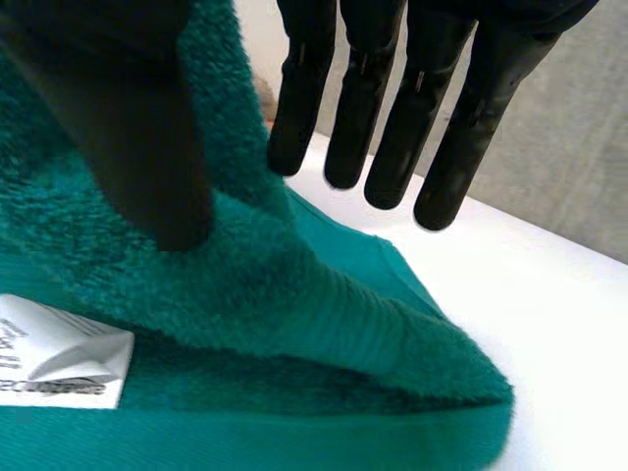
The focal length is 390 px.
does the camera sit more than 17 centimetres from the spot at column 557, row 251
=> Yes.
